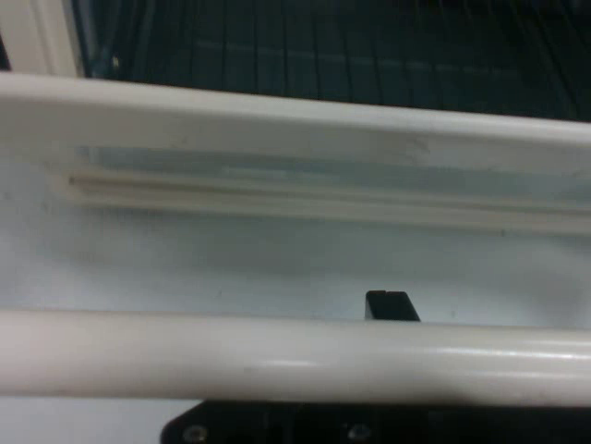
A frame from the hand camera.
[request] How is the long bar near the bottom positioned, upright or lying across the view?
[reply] Lying across the view
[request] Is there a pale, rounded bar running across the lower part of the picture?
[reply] Yes, a pale rounded bar runs from one side to the other.
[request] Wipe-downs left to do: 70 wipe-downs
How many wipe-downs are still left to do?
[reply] 70 wipe-downs
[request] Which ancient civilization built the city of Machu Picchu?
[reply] The Inca
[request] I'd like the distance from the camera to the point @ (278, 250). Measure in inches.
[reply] roughly 15.1 inches
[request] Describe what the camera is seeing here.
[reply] This is a close, slightly blurry view of a white surface with pale horizontal bars and ledges crossing it. A dark area with thin lines shows at the top, and black parts that probably belong to the gripper are at the bottom.
